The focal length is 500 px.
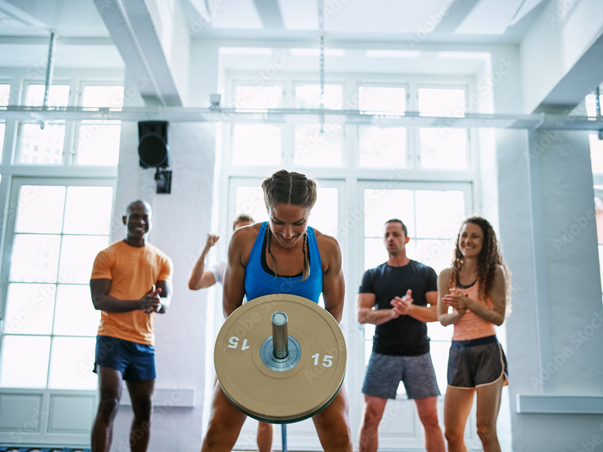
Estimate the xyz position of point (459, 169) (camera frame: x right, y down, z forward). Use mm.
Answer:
(1464, -522, 4656)

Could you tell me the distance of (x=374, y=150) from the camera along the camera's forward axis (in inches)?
185

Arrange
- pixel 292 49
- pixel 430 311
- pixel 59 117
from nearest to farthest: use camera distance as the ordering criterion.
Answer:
pixel 430 311 → pixel 59 117 → pixel 292 49

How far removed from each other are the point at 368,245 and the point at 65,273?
2658mm

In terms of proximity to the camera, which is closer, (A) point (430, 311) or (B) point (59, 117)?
(A) point (430, 311)

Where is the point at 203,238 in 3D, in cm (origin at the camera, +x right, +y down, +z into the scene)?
(-81, 10, 410)

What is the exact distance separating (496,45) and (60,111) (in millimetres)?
3803

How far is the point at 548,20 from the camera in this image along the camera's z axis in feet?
13.3

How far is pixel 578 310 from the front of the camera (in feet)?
13.4

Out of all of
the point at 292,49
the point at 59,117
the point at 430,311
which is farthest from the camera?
the point at 292,49

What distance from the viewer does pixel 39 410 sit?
406 centimetres

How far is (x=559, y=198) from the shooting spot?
4.25 meters

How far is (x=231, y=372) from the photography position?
5.33 ft

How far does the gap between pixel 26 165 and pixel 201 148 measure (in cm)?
161

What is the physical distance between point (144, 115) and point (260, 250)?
2.34 metres

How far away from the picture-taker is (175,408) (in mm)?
3842

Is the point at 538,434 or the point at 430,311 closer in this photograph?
the point at 430,311

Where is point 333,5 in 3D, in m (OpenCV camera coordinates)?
(0.26, -1.80, 4.05)

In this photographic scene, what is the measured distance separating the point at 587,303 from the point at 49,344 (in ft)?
14.6

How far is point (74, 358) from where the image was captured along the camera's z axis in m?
4.16

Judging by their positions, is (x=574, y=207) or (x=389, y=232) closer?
(x=389, y=232)

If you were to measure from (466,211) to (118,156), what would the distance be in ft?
10.5

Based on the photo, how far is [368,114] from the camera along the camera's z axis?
12.5 feet
